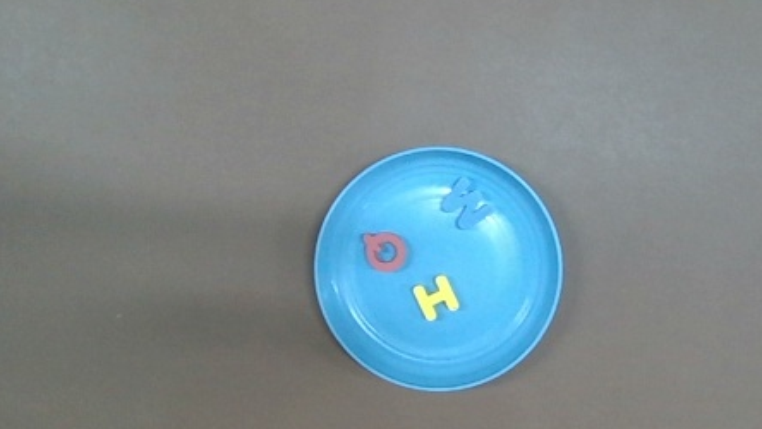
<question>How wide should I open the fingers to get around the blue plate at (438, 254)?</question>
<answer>0.198m</answer>
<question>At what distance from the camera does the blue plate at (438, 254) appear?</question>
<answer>0.548m</answer>
